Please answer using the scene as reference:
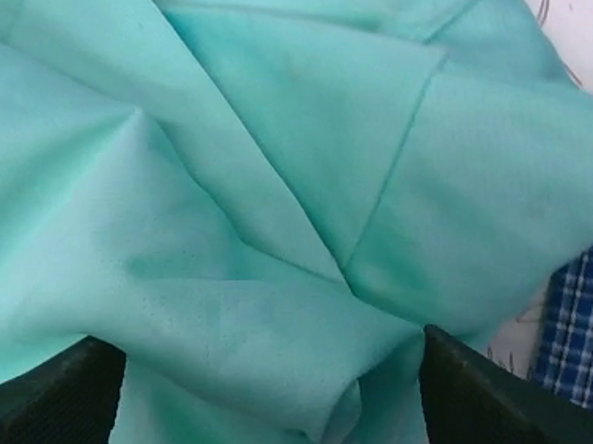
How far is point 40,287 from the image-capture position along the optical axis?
5.20 inches

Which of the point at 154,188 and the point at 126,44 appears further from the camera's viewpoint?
the point at 126,44

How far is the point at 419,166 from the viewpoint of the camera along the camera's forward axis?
0.475 ft

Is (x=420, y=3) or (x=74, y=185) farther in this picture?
(x=420, y=3)

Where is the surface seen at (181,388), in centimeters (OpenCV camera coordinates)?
(-2.4, 3.5, 12.9)

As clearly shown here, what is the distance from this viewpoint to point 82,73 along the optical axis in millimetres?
179

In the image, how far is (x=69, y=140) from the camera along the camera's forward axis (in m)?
0.143

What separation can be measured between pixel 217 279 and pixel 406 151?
0.052m

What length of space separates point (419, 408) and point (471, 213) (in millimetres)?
52

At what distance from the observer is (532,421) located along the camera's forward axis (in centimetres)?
8.8

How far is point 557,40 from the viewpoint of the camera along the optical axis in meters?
0.165

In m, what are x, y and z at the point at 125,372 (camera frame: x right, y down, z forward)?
(-0.041, 0.036, 0.145)

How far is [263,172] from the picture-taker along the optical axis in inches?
6.44

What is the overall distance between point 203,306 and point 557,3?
4.73 inches

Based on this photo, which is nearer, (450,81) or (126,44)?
(450,81)

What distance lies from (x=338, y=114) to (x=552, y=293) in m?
0.073

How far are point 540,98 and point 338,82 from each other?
0.047 metres

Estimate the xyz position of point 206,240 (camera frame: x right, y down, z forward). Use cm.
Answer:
(-2.1, 0.4, 14.5)

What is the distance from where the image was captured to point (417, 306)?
0.506ft

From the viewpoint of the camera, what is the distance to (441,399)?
0.129 meters
